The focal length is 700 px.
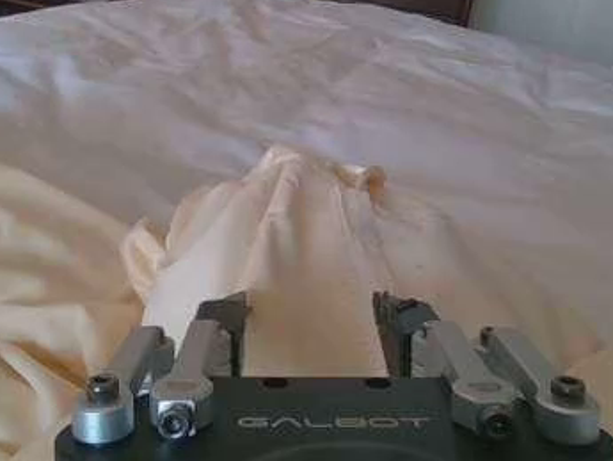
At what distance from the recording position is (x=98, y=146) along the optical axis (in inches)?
22.86

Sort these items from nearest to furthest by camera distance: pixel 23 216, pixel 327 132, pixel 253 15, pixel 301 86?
pixel 23 216, pixel 327 132, pixel 301 86, pixel 253 15

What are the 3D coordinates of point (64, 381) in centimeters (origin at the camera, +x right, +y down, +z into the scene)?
(-10.5, 6.5, 30.6)

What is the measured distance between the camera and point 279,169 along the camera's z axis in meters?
0.32

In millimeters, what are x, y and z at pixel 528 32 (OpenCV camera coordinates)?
(1083, -965, 3354)

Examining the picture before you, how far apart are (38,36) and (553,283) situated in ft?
2.16

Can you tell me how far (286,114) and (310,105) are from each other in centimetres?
4.9

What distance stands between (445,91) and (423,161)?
0.32 m

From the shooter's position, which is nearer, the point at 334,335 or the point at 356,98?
the point at 334,335

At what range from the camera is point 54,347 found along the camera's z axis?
325 millimetres

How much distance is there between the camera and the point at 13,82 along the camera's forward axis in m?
0.67

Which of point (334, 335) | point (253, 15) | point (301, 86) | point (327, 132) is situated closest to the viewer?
point (334, 335)

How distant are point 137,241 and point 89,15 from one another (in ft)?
2.62

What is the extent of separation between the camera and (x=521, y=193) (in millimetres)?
620

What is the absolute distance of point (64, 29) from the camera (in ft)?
2.94

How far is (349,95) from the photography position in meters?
0.83

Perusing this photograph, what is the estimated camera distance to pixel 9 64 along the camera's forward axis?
27.90 inches

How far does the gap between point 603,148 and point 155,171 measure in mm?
506

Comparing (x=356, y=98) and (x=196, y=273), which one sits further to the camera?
(x=356, y=98)

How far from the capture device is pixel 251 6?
1.38 meters

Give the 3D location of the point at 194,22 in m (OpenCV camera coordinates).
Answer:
(-0.186, -0.345, 1.119)

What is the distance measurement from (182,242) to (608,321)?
0.29 metres
